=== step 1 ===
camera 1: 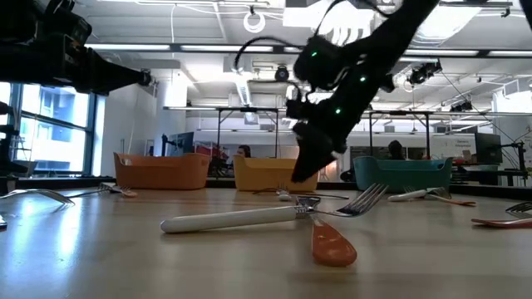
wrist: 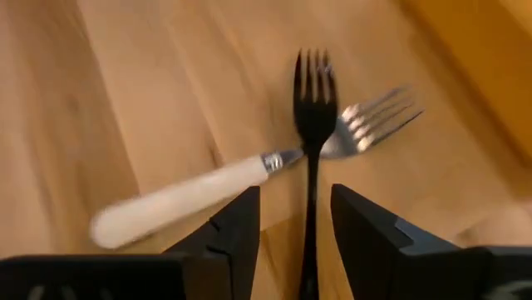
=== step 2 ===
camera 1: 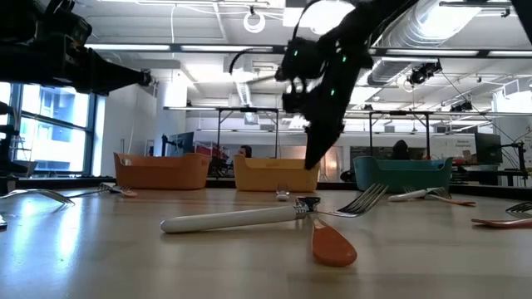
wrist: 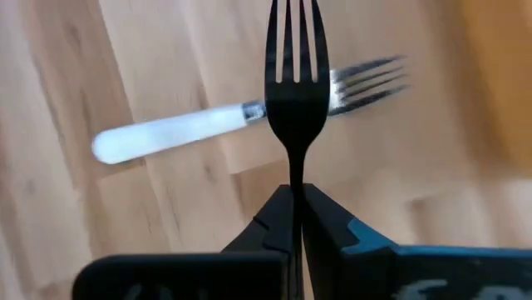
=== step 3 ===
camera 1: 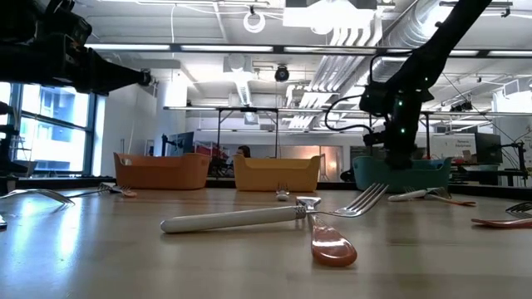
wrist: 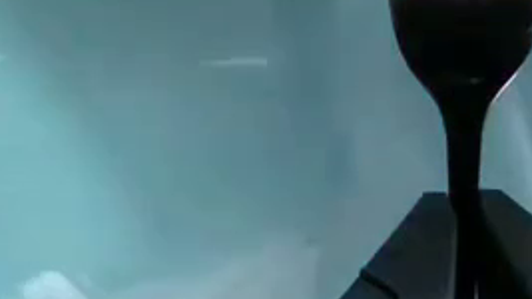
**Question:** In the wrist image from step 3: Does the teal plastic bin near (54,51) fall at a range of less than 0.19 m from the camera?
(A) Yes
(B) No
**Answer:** (A)

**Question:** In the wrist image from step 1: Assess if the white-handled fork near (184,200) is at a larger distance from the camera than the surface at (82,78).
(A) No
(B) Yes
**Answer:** (A)

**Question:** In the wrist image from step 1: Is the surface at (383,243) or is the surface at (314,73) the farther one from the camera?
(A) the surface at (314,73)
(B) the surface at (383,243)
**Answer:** (A)

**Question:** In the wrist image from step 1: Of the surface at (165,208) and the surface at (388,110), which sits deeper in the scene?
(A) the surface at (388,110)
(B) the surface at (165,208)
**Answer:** (A)

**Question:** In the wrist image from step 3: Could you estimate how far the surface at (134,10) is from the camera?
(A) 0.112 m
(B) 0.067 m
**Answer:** (A)

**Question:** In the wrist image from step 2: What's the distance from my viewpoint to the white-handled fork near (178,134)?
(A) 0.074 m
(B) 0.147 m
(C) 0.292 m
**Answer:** (B)

